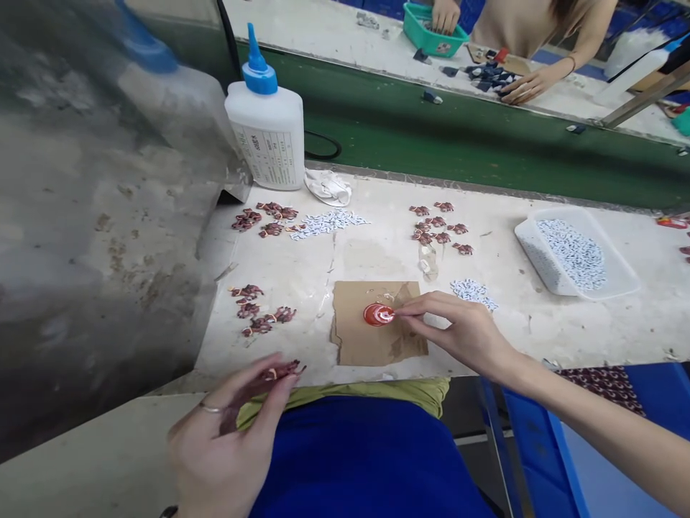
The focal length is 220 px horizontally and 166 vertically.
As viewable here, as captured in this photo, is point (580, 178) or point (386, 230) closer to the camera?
point (386, 230)

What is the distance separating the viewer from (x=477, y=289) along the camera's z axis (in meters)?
0.34

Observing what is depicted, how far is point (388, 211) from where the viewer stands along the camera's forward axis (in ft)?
1.24

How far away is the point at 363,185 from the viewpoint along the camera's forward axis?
0.39m

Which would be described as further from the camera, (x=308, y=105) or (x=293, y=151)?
(x=308, y=105)

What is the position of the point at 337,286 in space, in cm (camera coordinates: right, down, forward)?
(-0.9, 5.1, 31.4)

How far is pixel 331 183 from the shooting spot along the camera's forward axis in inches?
13.01

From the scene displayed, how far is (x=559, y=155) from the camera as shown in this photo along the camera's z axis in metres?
0.55

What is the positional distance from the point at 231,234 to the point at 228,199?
0.232 feet

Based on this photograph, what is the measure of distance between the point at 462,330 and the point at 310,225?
0.867ft

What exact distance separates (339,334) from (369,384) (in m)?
0.21

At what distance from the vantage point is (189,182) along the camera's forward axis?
18.9cm

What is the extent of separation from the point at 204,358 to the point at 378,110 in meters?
0.66

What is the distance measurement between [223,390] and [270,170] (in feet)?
1.02

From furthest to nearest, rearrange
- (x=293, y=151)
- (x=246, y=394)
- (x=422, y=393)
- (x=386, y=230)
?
(x=422, y=393) > (x=386, y=230) > (x=293, y=151) > (x=246, y=394)

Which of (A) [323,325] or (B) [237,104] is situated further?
(A) [323,325]

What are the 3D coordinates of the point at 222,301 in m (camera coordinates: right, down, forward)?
(-0.150, 0.069, 0.286)

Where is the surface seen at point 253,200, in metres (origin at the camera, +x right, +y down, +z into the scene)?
(-0.135, -0.116, 0.344)

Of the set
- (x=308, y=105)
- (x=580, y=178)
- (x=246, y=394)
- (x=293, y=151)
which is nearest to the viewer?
(x=246, y=394)

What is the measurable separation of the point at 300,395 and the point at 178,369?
0.22m

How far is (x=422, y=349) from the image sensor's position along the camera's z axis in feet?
0.96

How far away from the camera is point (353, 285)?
31.6 cm

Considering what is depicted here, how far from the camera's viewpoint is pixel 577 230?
1.300ft
